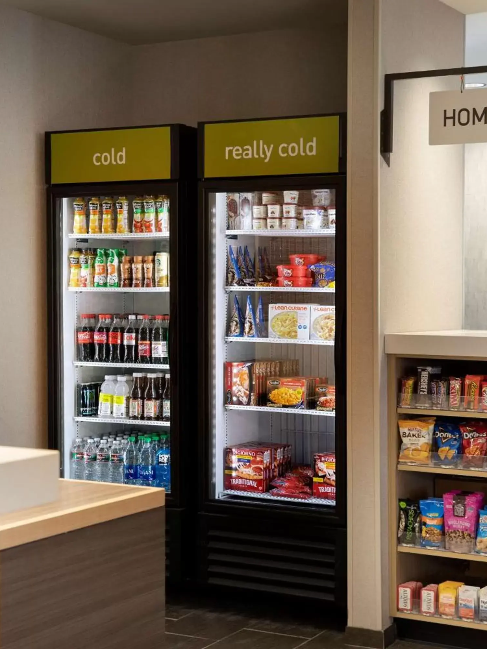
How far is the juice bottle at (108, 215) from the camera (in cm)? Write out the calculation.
Endpoints: (108, 197), (107, 233)
Physical span ≈ 19.5 cm
Span in the image = √((108 - 107)² + (233 - 197)²) = 36 px
Focal length ≈ 1030 px
Distance from the camera = focal length × physical span / span in the image = 1030 × 19.5 / 36 = 557.9 cm
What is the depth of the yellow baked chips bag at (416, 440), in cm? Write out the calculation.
Endpoints: (417, 418), (417, 464)
Physical span ≈ 20.9 cm
Span in the image = 464 - 418 = 46 px
Distance from the camera = focal length × physical span / span in the image = 1030 × 20.9 / 46 = 468.0 cm
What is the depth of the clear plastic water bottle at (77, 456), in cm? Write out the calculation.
Endpoints: (78, 438), (77, 479)
Physical span ≈ 22.6 cm
Span in the image = √((78 - 77)² + (479 - 438)²) = 41 px
Distance from the camera = focal length × physical span / span in the image = 1030 × 22.6 / 41 = 567.8 cm
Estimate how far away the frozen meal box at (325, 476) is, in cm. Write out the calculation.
Endpoints: (324, 452), (324, 499)
Physical span ≈ 23.3 cm
Span in the image = 499 - 452 = 47 px
Distance from the camera = focal length × physical span / span in the image = 1030 × 23.3 / 47 = 510.6 cm
